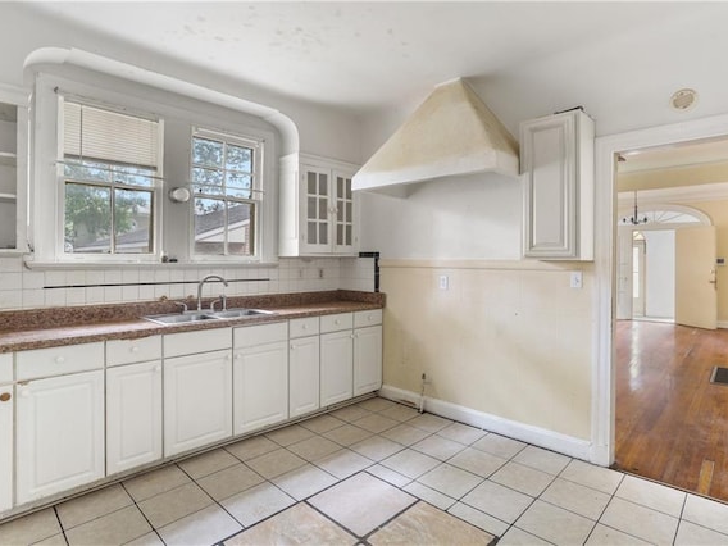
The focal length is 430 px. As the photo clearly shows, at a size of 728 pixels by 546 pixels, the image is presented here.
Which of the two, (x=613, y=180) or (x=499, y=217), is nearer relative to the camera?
(x=613, y=180)

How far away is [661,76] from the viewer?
255 cm

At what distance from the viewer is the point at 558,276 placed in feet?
9.97

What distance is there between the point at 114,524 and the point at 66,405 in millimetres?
691

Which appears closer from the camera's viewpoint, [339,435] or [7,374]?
[7,374]

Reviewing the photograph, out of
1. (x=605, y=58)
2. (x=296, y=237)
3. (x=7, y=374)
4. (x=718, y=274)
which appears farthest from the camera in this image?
(x=718, y=274)

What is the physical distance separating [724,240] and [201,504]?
10242 millimetres

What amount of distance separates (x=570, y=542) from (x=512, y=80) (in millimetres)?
3031

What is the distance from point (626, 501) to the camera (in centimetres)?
238

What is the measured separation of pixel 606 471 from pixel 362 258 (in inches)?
109

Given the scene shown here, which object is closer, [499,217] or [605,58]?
[605,58]

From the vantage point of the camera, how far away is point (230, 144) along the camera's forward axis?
3.82 meters

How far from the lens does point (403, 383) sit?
13.4 ft

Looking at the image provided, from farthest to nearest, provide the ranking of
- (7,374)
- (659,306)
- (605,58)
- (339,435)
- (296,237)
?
(659,306) → (296,237) → (339,435) → (605,58) → (7,374)

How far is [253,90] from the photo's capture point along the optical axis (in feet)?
11.7

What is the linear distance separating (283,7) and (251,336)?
217 cm

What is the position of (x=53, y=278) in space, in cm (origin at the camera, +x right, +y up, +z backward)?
(-206, -4, -292)

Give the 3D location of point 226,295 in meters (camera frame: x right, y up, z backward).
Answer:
(-1.19, -0.20, -3.76)

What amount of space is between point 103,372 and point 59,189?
1.30m

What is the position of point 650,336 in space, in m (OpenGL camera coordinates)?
(5.19, -1.15, -7.50)

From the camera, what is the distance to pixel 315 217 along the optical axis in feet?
13.5

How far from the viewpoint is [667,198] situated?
8436 millimetres

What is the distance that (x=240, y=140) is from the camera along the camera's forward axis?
388 cm
